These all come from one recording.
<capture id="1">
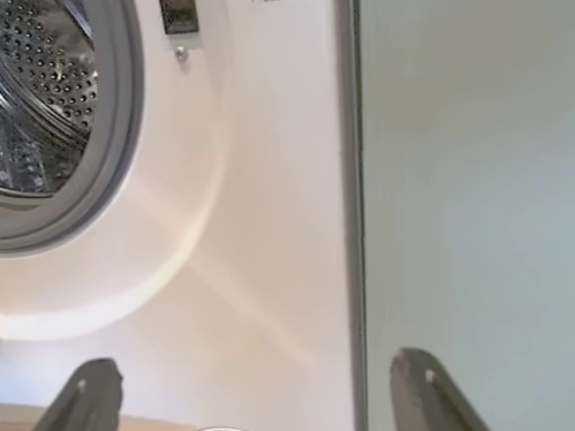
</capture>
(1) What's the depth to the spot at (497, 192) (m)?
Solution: I'd say 0.407 metres.
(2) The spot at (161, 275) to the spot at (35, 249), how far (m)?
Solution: About 0.116 metres.
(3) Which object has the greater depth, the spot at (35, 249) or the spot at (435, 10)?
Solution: The spot at (35, 249) is further away.
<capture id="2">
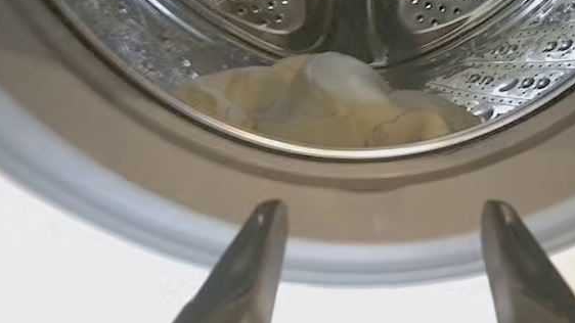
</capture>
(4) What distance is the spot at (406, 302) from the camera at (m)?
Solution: Depth: 0.239 metres.
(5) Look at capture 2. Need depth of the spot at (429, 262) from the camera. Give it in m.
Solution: I'd say 0.227 metres.
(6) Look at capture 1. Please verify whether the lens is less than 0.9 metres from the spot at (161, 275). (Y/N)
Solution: Y
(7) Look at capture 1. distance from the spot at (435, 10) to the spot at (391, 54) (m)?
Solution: I'd say 0.032 metres.
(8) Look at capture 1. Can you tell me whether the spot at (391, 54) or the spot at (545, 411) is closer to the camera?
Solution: The spot at (391, 54) is nearer the lens.
